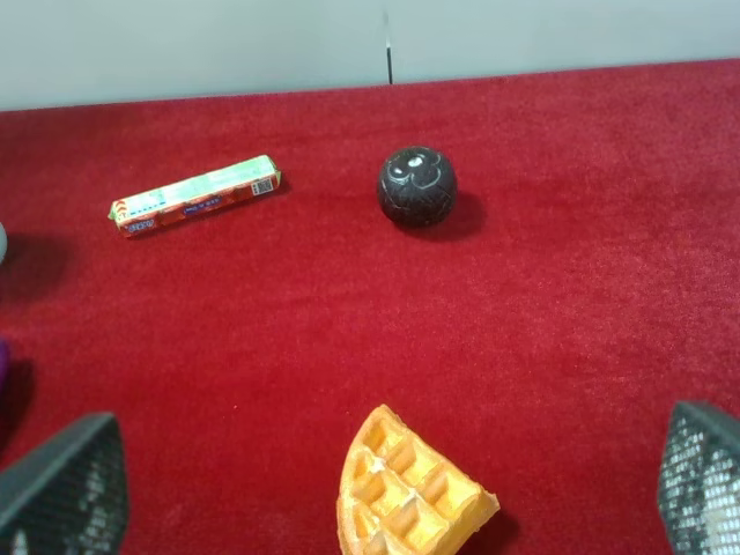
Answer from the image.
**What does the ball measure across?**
About 58 millimetres.

